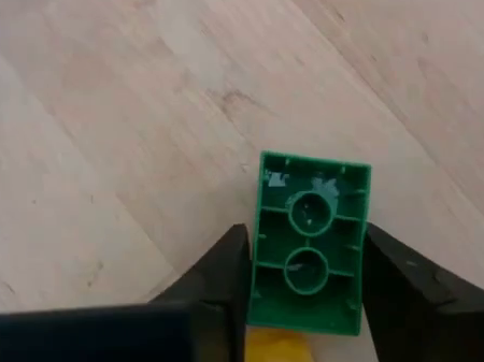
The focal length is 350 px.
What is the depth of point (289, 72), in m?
0.123
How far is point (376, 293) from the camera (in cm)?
8.4
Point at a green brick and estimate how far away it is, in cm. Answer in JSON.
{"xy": [312, 212], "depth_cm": 9.9}
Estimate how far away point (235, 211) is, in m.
0.116
